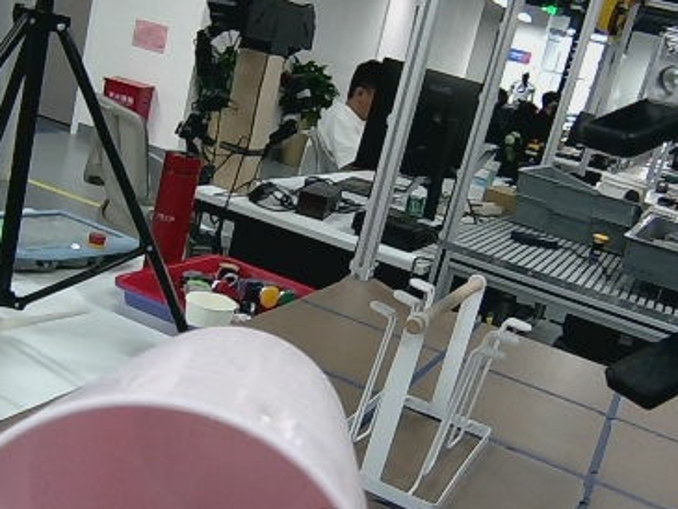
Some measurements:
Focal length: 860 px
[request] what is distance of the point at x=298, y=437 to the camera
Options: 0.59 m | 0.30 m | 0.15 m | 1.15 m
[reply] 0.15 m
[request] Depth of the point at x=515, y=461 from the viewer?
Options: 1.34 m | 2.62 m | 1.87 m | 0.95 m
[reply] 0.95 m
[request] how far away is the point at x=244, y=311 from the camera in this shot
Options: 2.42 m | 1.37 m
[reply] 1.37 m
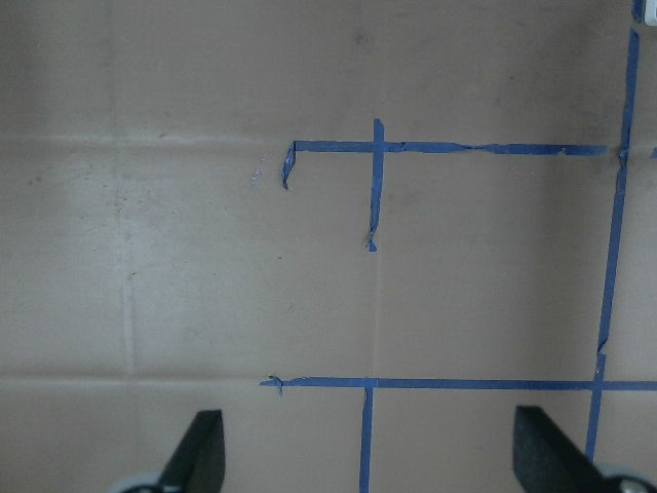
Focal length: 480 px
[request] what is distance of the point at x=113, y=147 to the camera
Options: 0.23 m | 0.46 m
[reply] 0.46 m
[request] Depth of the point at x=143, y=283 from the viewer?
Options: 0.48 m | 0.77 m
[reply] 0.48 m
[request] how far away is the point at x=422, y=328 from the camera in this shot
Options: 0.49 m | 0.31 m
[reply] 0.49 m
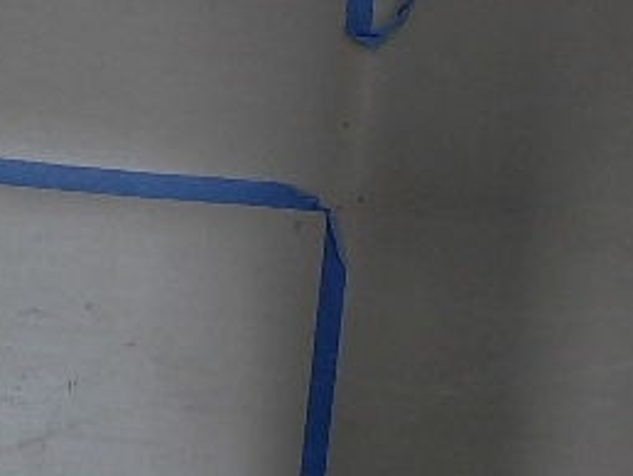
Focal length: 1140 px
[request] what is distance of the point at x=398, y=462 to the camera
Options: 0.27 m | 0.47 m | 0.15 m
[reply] 0.47 m
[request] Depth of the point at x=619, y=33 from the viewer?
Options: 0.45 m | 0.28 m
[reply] 0.45 m
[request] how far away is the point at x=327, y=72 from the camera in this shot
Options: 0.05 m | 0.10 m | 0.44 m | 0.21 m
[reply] 0.44 m
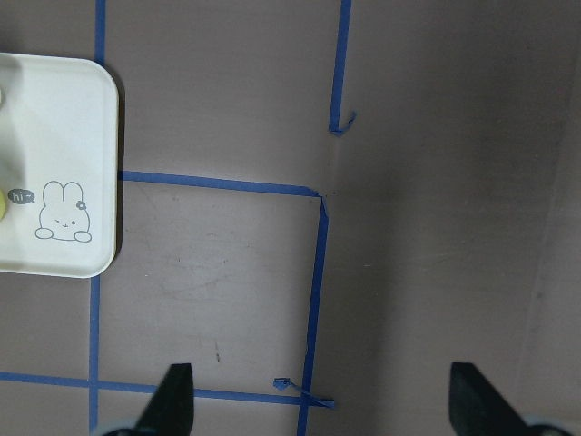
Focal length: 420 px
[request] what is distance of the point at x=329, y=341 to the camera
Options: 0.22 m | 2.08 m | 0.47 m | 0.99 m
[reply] 0.47 m
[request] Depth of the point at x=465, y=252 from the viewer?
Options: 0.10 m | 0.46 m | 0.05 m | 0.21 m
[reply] 0.46 m
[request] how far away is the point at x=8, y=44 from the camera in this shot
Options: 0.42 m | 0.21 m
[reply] 0.42 m
